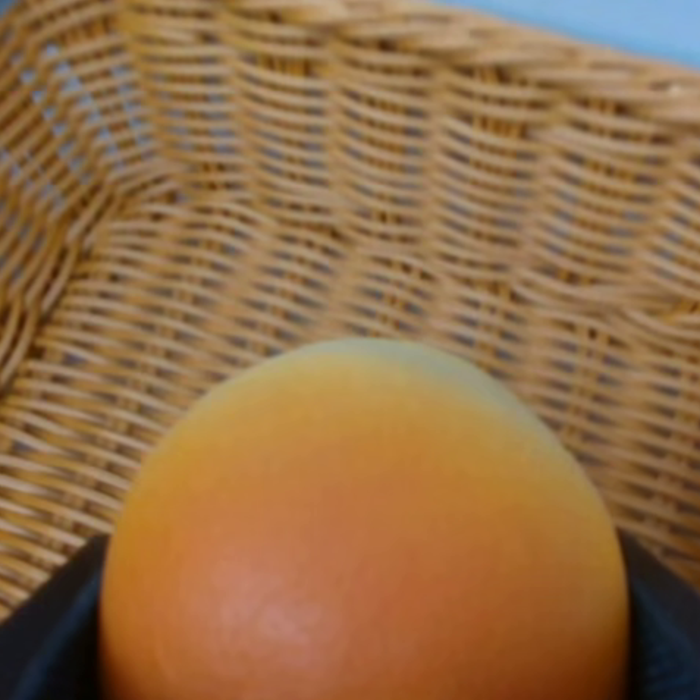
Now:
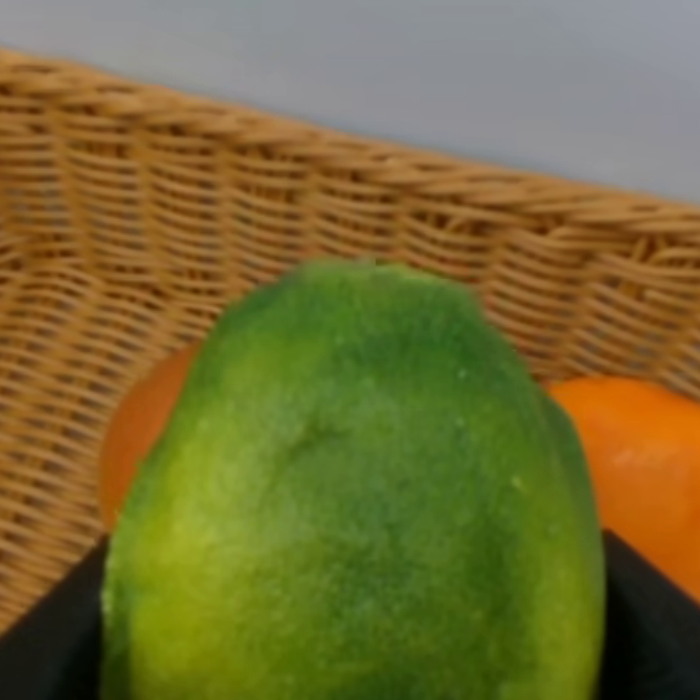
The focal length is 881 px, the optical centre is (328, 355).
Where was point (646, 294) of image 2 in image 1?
out of view
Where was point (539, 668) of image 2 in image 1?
moved
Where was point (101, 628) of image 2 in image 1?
on the gripper
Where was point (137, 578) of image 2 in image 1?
moved
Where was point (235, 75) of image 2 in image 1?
out of view
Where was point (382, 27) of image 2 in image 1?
out of view
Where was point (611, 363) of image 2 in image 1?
out of view
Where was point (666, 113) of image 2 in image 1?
out of view
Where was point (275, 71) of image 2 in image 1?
out of view
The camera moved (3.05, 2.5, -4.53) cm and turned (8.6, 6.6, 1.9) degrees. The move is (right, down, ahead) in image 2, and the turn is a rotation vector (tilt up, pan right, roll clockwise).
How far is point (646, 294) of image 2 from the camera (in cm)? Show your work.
Same point in image 1: out of view, so can't triangulate
Depth by eye ≈ 24.6 cm
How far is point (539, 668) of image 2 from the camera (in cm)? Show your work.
Same point in image 1: it moved, so can't triangulate
Depth by eye ≈ 8.4 cm
